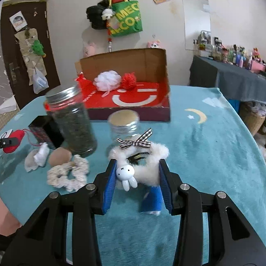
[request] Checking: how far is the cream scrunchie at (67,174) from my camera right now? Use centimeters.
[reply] 18.2 centimeters.
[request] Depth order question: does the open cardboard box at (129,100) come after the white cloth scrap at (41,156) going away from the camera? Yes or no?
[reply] Yes.
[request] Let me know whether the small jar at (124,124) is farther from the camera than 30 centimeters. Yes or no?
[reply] No.
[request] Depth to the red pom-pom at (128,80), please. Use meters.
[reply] 0.397 meters.
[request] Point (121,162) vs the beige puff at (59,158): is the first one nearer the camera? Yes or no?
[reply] Yes.
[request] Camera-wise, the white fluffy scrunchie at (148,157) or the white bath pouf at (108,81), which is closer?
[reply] The white fluffy scrunchie.
